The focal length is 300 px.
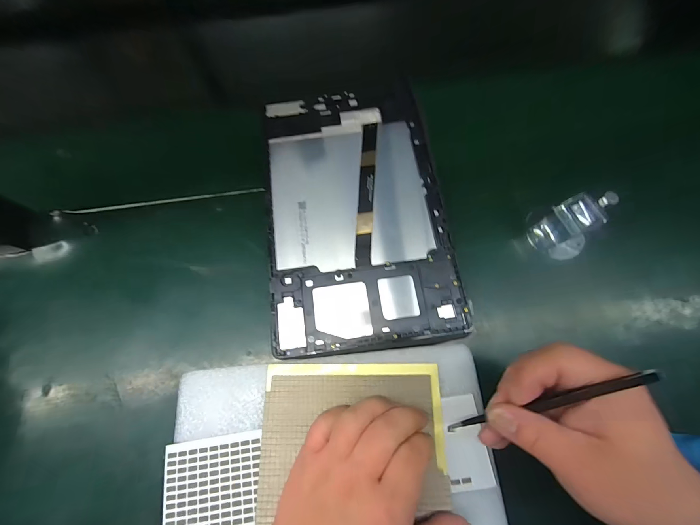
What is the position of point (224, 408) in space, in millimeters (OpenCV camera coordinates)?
(-102, 120, 243)

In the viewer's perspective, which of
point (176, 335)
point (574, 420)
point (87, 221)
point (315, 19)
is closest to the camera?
point (574, 420)

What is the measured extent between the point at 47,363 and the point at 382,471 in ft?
1.017

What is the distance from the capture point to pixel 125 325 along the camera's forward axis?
0.896 ft

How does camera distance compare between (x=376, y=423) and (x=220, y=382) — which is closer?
(x=376, y=423)

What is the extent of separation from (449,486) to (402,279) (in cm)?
15.5

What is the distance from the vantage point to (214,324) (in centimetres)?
27.4

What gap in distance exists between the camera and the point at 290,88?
99.1 cm

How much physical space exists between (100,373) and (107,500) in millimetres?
99

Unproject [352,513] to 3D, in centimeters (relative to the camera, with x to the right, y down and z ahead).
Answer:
(0.2, 14.6, 17.3)

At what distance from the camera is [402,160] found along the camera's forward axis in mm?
270

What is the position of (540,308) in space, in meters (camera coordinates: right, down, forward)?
(0.174, 0.043, 0.273)

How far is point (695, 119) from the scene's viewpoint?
40.3cm

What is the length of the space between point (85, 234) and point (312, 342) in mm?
269

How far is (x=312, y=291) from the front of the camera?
0.239m

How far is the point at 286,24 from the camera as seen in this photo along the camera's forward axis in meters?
0.873

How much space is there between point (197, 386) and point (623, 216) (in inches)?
27.40

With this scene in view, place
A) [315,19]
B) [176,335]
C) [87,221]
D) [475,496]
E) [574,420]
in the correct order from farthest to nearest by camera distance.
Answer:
[315,19], [87,221], [176,335], [475,496], [574,420]

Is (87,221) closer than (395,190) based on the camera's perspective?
No

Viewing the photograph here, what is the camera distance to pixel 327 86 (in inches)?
39.64

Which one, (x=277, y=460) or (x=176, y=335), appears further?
(x=176, y=335)

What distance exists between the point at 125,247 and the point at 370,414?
28.7 cm

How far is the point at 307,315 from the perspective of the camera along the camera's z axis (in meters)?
0.232
